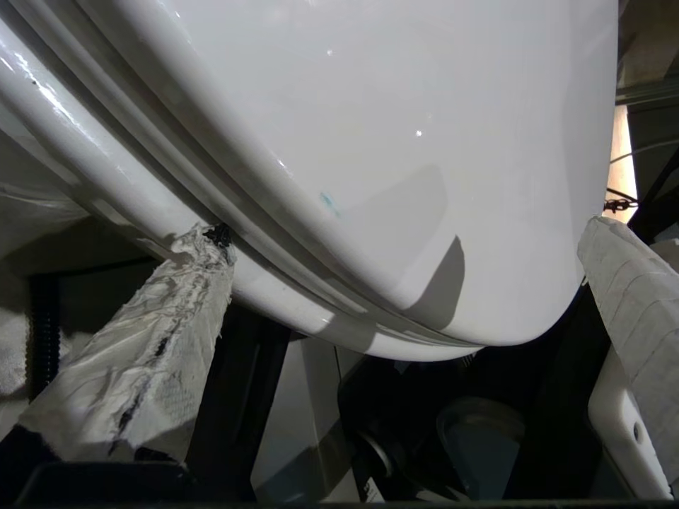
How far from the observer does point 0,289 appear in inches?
16.90

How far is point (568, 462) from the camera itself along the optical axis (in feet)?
0.86

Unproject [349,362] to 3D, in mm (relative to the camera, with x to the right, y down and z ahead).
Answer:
(10, 96, 409)

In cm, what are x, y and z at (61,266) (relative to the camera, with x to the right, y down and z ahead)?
(-26.9, 1.2, 45.9)

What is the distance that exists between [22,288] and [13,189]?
0.304 ft

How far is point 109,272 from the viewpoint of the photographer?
483 mm

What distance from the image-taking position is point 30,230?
0.45 meters

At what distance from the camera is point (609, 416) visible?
9.81 inches

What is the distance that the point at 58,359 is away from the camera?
0.45 metres

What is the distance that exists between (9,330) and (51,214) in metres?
0.11

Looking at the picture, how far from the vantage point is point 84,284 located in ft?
1.53

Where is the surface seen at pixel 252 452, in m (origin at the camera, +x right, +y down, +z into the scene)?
(-0.066, 0.151, 0.350)

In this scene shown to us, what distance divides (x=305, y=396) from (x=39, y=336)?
10.49 inches

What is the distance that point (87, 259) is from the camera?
471mm

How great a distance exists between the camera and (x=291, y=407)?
367mm
